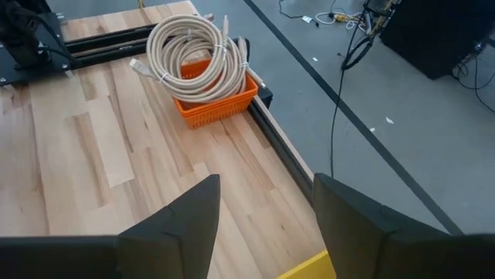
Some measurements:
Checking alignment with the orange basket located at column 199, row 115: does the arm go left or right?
left
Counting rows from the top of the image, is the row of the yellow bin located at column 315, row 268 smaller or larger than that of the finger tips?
larger
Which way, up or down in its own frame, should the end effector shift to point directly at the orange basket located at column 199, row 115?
down
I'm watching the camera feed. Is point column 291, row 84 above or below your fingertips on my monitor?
above
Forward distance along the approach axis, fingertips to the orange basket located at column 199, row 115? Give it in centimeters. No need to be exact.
35
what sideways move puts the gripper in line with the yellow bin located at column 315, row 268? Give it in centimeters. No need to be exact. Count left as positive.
-8
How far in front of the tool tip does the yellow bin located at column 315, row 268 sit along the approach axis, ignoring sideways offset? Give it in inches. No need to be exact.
6
